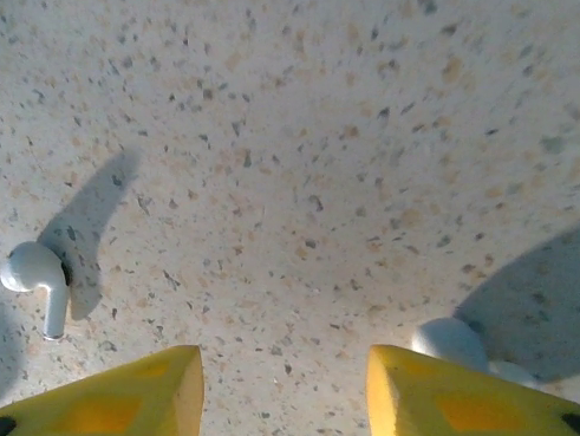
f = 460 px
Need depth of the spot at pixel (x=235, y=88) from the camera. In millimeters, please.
120 mm

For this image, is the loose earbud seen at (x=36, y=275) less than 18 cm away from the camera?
yes

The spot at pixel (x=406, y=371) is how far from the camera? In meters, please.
0.079 m

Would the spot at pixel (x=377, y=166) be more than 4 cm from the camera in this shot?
yes

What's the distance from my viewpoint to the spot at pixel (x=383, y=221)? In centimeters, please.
11.1 cm

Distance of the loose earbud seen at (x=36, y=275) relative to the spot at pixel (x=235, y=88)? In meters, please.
0.086 m

